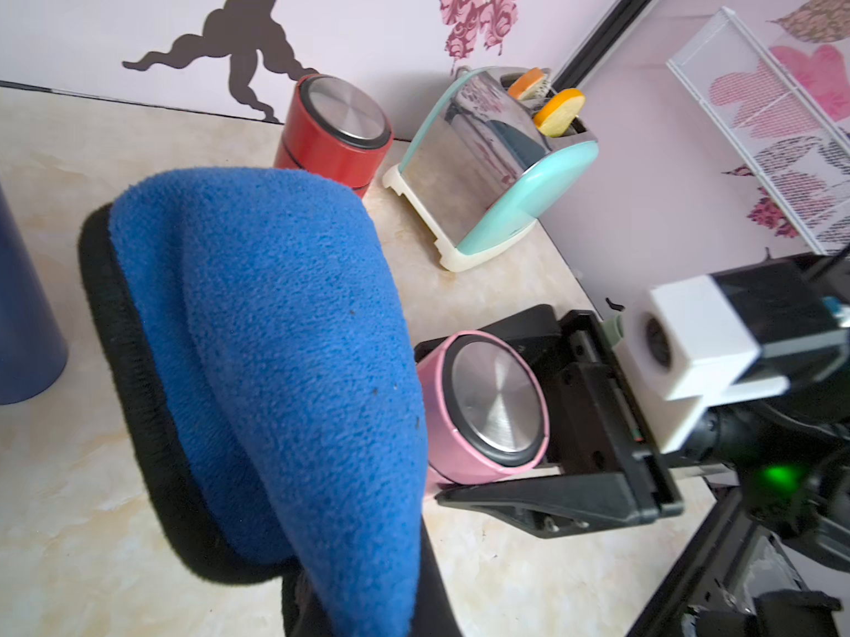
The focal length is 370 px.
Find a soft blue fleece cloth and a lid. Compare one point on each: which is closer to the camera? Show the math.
Soft blue fleece cloth: at (253, 264), depth ≈ 7.7 cm
Lid: at (338, 104), depth ≈ 21.9 cm
Compare the depths: 7.7 < 21.9
Closer: soft blue fleece cloth
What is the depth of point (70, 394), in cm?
28.0
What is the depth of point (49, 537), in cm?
24.0
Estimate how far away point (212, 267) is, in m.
0.077
